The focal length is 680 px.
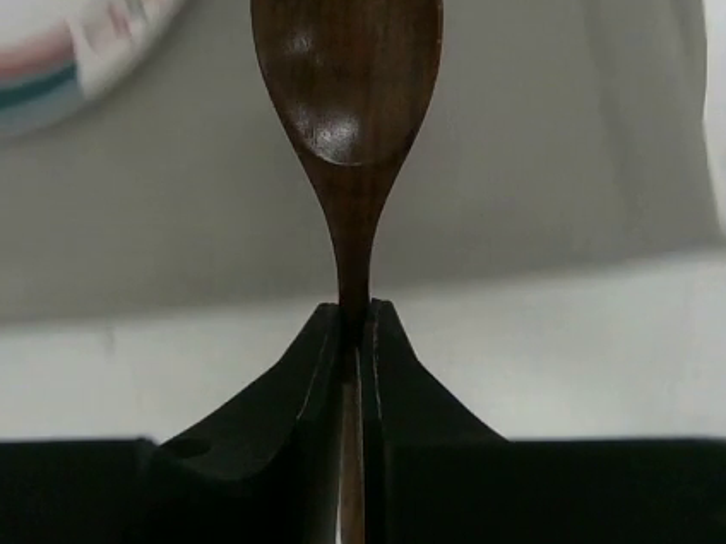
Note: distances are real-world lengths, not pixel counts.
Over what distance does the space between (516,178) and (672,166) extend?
53 millimetres

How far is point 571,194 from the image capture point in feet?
0.75

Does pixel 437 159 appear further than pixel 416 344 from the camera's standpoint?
No

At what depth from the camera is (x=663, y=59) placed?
0.22m

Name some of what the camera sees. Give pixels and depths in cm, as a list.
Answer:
- wooden spoon (346, 19): 12.3 cm

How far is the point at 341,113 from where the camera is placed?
12.7cm

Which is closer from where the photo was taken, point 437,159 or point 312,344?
point 312,344

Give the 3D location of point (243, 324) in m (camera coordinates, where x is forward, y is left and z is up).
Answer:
(0.260, 0.045, -0.020)

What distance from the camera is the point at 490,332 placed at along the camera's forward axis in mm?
246

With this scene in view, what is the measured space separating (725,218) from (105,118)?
8.86 inches

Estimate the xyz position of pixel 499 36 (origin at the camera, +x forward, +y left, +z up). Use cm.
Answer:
(22.3, -4.6, 8.0)

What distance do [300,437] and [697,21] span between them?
0.21 m

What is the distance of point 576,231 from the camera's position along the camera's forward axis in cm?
23.2

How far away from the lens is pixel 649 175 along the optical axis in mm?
227

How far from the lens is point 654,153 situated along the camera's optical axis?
0.23 meters

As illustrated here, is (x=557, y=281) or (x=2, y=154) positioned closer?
(x=557, y=281)

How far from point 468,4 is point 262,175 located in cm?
9.3

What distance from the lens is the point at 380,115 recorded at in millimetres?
127
